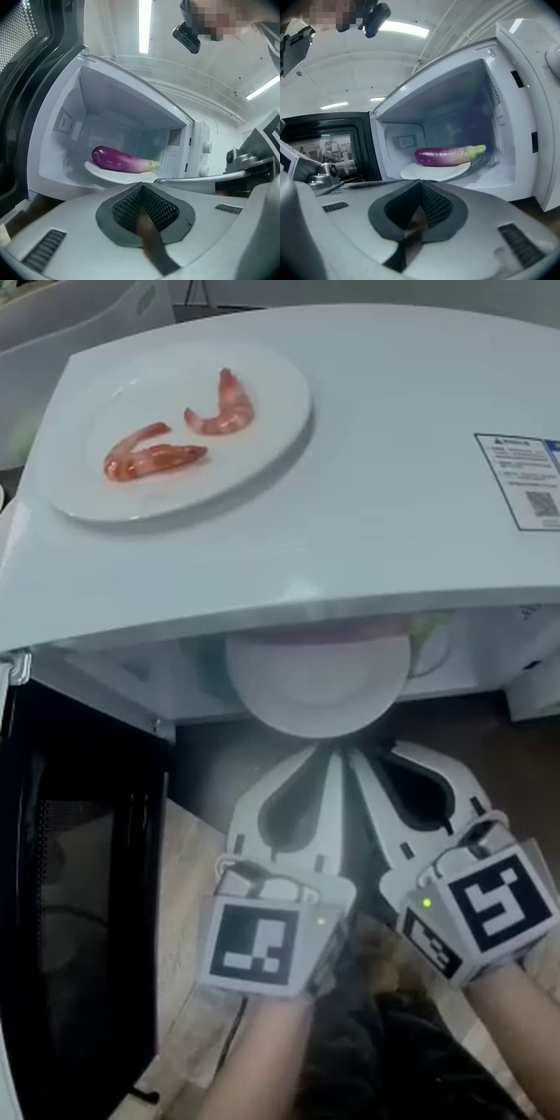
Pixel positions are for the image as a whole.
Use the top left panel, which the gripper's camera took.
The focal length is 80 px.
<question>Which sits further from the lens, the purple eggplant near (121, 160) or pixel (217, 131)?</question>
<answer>Pixel (217, 131).</answer>
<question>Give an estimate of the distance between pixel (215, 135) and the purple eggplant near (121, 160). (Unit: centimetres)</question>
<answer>328.2 centimetres.</answer>
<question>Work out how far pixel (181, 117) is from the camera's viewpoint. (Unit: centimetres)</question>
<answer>20.0 centimetres.</answer>
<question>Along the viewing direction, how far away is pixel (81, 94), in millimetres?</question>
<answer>157 millimetres.</answer>
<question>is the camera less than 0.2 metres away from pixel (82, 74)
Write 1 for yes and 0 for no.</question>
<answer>1</answer>
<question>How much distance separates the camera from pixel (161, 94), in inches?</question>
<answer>6.5 inches.</answer>
